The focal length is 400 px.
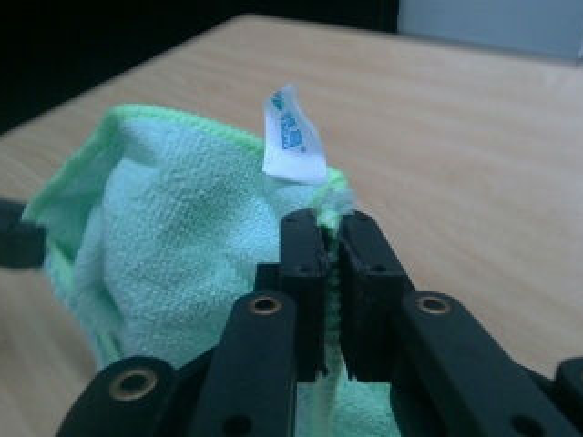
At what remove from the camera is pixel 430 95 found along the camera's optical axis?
38.5 centimetres

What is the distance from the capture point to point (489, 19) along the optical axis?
1.534 meters

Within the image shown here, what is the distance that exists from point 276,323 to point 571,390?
42mm

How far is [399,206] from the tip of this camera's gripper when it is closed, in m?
0.184

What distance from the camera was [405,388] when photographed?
0.069m

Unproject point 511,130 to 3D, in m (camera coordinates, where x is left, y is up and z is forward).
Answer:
(-0.183, 0.074, 0.328)

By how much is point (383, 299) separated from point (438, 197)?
228 millimetres

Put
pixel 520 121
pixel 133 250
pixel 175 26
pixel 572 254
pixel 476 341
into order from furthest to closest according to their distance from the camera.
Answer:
pixel 175 26 > pixel 520 121 > pixel 572 254 > pixel 133 250 > pixel 476 341

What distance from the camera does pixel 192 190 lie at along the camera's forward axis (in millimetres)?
125

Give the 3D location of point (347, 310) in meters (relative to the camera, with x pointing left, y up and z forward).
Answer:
(-0.012, -0.020, 0.085)

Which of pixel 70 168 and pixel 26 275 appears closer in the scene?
pixel 70 168

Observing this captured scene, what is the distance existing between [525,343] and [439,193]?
11.9 cm

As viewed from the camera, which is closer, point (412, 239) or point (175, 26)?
point (412, 239)

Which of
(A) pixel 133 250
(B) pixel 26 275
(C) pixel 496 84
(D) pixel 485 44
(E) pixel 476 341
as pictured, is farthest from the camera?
(D) pixel 485 44

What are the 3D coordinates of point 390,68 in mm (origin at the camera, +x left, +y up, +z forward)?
(-110, 167, 438)

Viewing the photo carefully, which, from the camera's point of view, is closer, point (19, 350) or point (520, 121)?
point (19, 350)

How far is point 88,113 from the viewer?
0.466 metres

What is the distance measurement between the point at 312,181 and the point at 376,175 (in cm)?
19.2

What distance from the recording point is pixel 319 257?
0.083 metres

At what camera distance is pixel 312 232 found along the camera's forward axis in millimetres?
93

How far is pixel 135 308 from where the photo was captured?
0.388ft

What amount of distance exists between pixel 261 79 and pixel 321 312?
0.430 meters

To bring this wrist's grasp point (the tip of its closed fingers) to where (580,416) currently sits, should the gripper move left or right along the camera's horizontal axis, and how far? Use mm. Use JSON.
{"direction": "right", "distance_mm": 29}

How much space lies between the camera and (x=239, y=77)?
477 mm

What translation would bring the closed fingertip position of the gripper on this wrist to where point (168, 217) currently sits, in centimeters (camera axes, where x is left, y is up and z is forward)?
(4.6, 0.7, 0.9)

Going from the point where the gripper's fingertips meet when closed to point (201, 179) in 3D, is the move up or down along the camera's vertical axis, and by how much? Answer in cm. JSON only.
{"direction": "up", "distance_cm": 1.9}

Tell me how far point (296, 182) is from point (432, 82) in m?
0.331
